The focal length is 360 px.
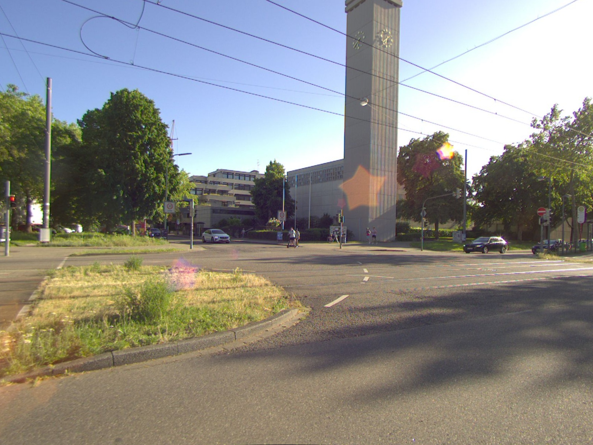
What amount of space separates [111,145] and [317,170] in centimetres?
4716

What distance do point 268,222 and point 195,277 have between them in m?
44.9

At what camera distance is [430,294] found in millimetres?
7940

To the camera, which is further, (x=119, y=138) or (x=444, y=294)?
(x=119, y=138)

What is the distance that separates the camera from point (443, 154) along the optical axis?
5942cm

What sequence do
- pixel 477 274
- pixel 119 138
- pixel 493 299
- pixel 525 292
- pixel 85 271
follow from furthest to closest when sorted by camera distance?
pixel 119 138 → pixel 477 274 → pixel 85 271 → pixel 525 292 → pixel 493 299

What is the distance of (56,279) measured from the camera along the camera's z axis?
8313 millimetres

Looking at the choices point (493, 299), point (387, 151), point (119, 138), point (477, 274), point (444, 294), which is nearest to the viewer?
point (493, 299)

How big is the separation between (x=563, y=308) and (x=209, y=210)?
2917 inches

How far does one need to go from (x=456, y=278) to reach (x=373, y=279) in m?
2.75

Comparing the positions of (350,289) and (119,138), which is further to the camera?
(119,138)

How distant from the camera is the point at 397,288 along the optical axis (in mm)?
8614

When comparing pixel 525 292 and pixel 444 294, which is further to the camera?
pixel 525 292

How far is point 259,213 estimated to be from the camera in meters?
74.8

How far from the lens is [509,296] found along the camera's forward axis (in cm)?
791

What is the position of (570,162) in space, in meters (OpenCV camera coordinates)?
(21.79, -4.53, 29.54)

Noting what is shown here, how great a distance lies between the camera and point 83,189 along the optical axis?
4116 centimetres

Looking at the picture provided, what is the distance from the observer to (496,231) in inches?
3017

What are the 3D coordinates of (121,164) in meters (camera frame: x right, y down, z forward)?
(-18.54, -5.85, 38.21)

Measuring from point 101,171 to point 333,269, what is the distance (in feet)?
107

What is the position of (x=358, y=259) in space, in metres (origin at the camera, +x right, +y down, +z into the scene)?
(2.75, 1.57, 16.30)

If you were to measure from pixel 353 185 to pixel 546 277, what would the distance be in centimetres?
3727

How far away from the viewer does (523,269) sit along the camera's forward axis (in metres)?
13.7
